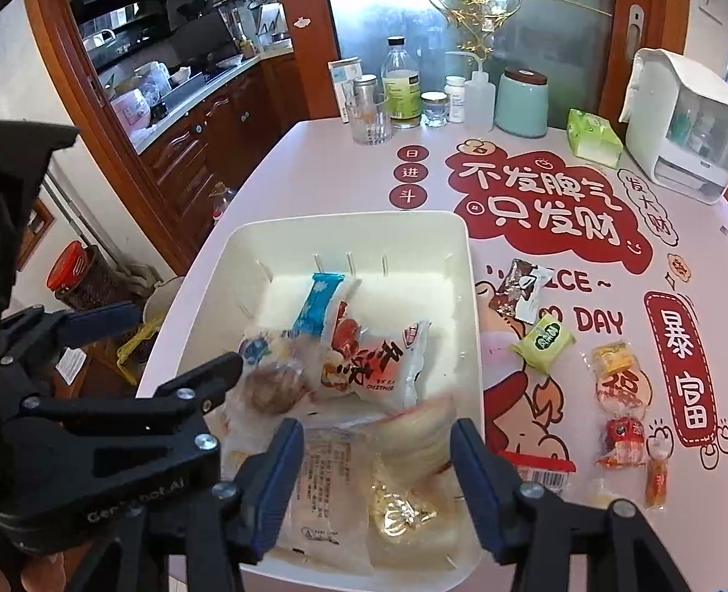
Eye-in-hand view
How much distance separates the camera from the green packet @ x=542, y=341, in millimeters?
That's 285 mm.

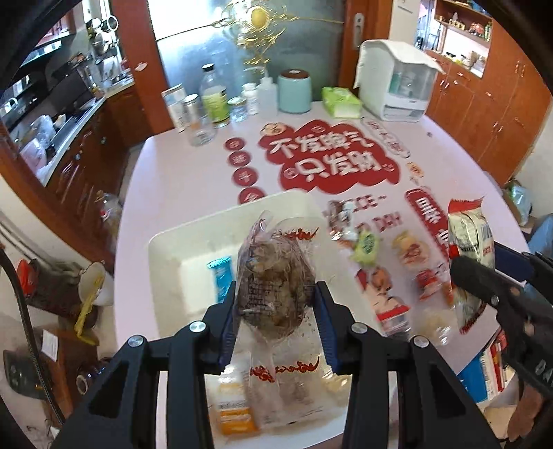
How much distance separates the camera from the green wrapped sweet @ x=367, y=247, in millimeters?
That's 326 mm.

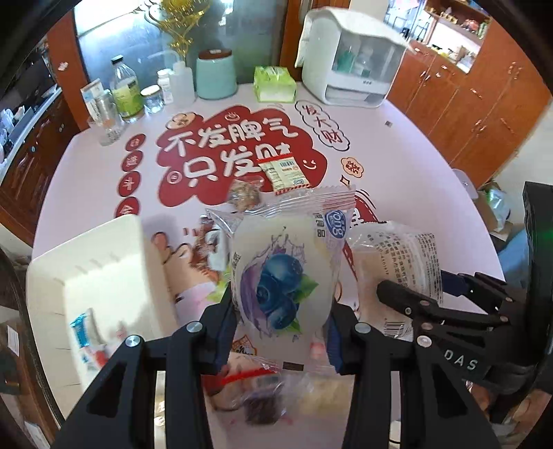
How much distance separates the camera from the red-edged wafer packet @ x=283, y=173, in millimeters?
That's 346 mm.

